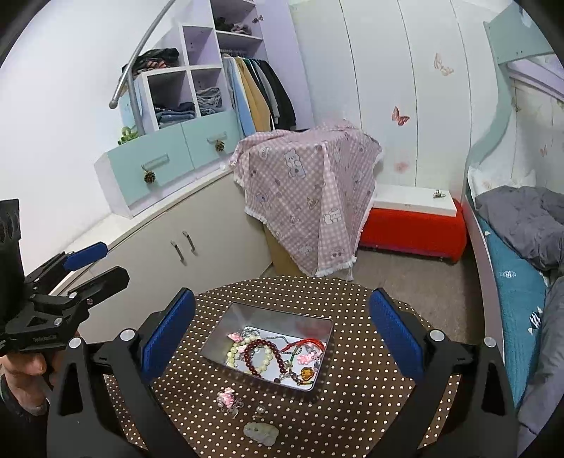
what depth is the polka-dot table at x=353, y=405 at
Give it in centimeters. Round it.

18

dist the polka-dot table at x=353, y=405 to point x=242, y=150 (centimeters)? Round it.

109

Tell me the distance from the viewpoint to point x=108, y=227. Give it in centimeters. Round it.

74

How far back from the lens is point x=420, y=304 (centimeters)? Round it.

97

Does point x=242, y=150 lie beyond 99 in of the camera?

no

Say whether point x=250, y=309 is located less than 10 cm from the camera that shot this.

no

